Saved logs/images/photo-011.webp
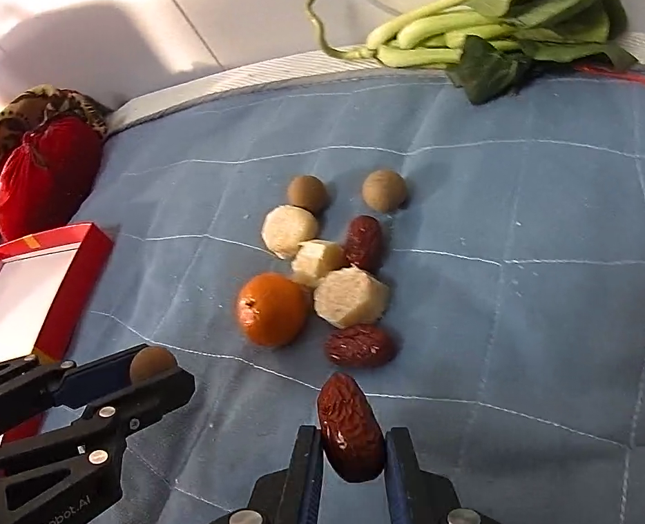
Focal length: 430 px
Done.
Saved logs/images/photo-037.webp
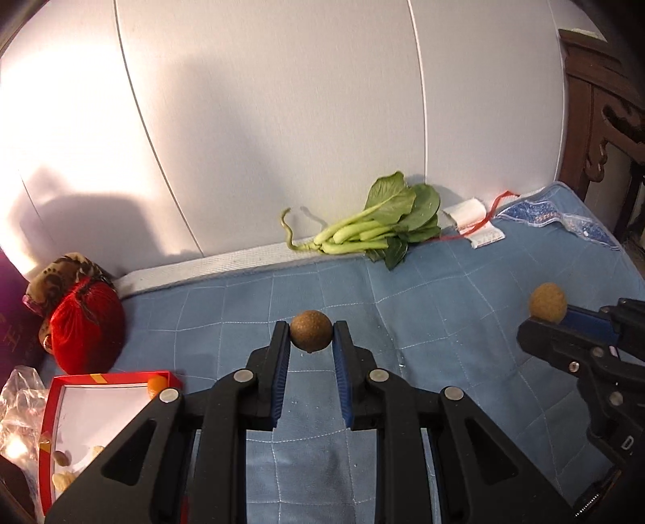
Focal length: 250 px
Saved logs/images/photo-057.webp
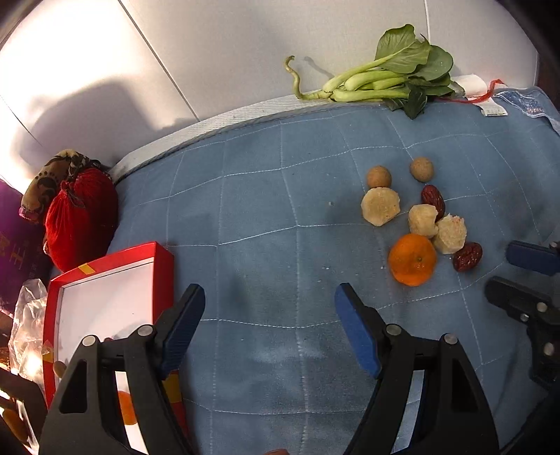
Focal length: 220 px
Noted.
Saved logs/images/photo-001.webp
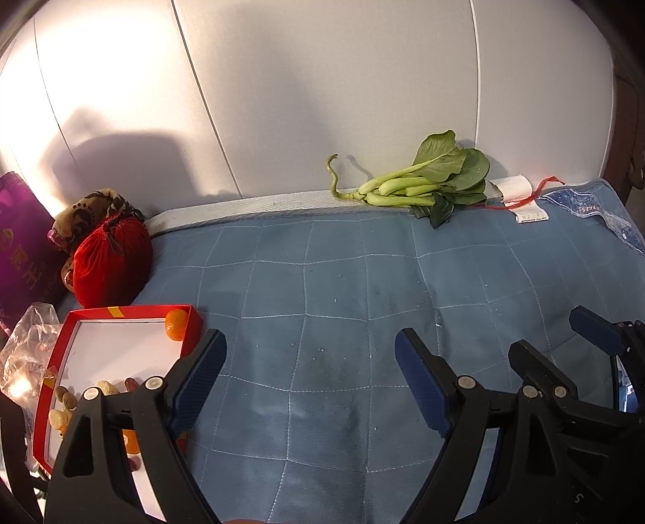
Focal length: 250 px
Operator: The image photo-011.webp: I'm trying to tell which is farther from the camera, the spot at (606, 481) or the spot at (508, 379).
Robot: The spot at (508, 379).
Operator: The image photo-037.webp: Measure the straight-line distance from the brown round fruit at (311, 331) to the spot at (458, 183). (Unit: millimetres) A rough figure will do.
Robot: 386 millimeters.
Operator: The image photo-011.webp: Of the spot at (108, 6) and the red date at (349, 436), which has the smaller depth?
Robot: The red date at (349, 436).
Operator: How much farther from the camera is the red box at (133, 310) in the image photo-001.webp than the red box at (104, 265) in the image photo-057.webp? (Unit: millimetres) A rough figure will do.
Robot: 55 millimeters.
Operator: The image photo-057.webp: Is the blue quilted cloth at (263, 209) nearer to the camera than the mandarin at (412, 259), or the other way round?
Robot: The mandarin.
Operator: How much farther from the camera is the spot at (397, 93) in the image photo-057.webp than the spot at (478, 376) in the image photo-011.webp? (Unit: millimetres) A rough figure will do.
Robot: 38 millimeters.
